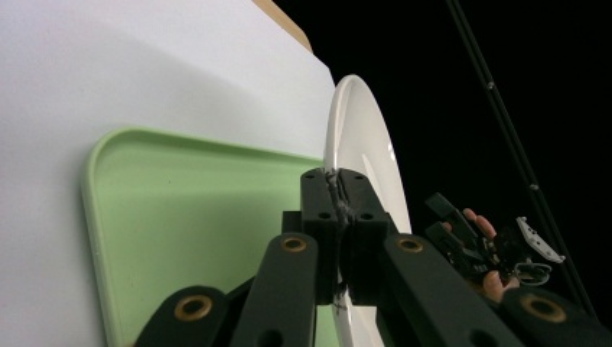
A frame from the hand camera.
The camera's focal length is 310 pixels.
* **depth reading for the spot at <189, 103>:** 23.7 cm.
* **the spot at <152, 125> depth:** 19.8 cm.
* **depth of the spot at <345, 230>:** 8.9 cm.
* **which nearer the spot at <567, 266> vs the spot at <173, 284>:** The spot at <173, 284>.
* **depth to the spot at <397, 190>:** 26.4 cm.
